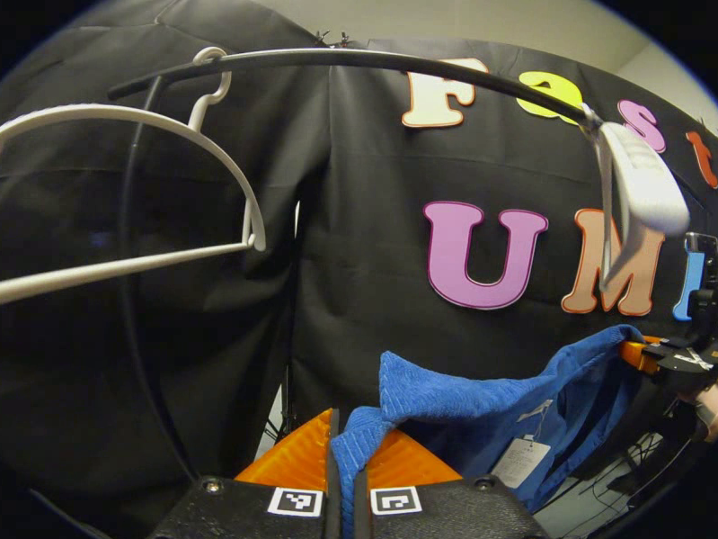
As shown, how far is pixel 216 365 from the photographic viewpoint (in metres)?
0.549

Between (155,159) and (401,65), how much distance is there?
445 mm

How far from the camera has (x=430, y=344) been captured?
73.2cm

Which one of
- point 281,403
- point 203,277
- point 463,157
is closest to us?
point 203,277

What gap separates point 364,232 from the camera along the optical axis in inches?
30.61

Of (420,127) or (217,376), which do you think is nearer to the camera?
(217,376)

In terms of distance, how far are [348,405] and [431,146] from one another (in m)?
0.911

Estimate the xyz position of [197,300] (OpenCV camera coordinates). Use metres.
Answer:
(-0.319, 0.068, 0.502)

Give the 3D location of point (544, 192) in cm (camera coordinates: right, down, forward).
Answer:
(45.7, -22.0, 58.1)

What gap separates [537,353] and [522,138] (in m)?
0.633

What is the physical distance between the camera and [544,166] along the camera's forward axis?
1.878 ft

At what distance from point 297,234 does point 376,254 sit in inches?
9.45

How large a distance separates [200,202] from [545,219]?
763mm

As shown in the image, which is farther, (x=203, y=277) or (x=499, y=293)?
(x=499, y=293)

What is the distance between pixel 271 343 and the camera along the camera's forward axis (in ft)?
2.455

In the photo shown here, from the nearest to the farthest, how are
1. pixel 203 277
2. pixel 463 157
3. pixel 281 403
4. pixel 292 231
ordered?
pixel 203 277
pixel 463 157
pixel 292 231
pixel 281 403

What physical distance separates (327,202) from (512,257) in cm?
52.6

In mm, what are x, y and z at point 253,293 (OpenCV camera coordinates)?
(-249, 64, 648)

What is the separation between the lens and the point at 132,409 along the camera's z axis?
0.338 meters

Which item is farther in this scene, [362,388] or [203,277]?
[362,388]

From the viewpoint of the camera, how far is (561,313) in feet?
1.933

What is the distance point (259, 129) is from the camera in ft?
1.937

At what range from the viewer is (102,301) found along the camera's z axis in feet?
1.012
